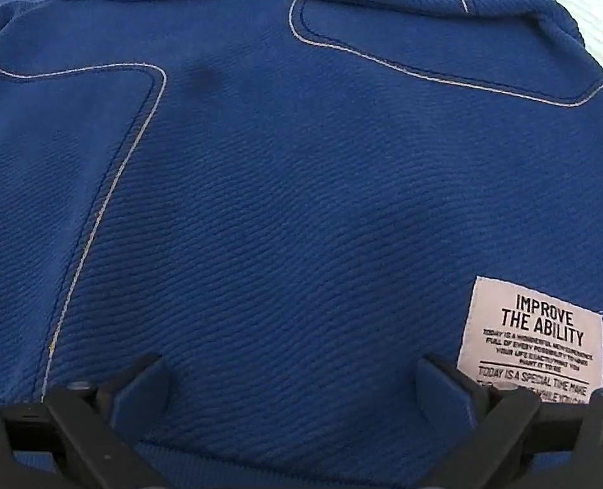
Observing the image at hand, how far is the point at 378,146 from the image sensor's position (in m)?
0.189

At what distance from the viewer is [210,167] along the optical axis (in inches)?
7.56

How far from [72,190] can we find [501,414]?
0.186 metres

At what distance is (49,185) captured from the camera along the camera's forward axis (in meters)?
0.196

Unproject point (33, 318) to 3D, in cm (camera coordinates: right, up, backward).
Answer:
(-9.9, -2.7, -15.5)

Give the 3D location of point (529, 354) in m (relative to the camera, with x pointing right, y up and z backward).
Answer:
(0.077, -0.037, -0.144)

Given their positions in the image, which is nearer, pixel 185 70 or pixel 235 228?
pixel 235 228

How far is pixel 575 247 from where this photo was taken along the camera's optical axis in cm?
16.7

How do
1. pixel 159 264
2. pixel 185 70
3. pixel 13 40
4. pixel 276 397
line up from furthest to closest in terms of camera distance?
pixel 13 40, pixel 185 70, pixel 159 264, pixel 276 397

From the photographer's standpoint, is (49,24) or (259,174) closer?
(259,174)

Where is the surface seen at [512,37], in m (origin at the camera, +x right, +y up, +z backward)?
(0.123, 0.121, -0.239)

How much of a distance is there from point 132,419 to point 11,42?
0.299 metres

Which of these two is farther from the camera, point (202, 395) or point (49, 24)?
point (49, 24)

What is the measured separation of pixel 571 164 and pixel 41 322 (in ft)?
0.755

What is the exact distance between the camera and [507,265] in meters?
0.162

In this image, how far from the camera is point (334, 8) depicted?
0.253 m

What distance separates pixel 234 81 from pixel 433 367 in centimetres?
16.8

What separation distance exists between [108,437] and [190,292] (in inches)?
3.55

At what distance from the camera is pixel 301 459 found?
131 millimetres

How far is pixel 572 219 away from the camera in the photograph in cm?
17.4

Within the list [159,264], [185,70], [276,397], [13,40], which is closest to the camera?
[276,397]

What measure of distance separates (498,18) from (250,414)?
258 millimetres

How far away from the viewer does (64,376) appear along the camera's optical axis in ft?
0.464
